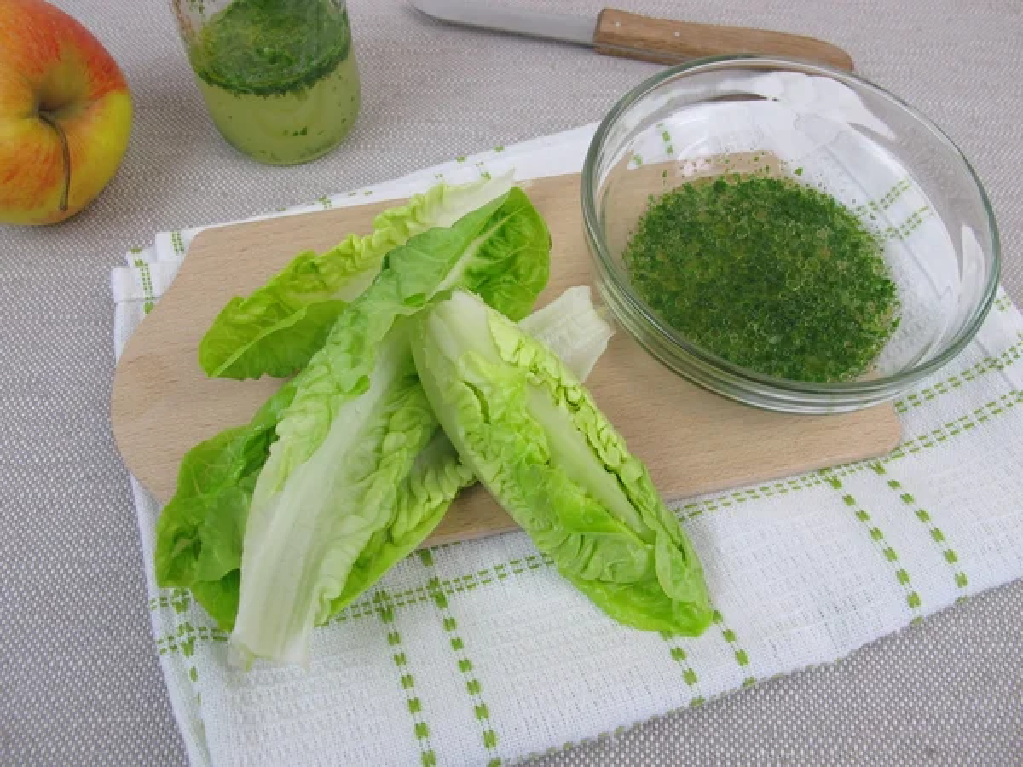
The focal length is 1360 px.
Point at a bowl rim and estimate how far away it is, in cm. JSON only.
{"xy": [711, 357], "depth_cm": 38.7}
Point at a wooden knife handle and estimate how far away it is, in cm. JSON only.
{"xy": [703, 40], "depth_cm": 52.1}
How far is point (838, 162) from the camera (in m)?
0.468
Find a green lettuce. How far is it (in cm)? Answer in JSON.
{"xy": [365, 425], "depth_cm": 37.4}
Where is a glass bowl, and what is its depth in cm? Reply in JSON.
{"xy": [824, 159], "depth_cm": 47.0}
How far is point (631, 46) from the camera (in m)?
0.534
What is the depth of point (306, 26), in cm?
45.8
